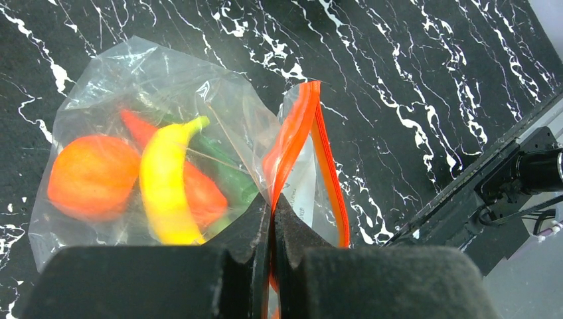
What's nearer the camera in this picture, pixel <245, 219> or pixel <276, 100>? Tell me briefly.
Pretty sure it's pixel <245, 219>.

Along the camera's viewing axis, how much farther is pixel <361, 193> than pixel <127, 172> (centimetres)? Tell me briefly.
9.4 centimetres farther.

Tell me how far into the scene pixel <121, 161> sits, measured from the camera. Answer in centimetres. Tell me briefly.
Around 26.6 centimetres.

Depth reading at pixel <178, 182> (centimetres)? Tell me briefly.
Around 25.4 centimetres.

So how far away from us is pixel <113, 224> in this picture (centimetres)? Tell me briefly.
The camera is 26.6 centimetres from pixel <113, 224>.

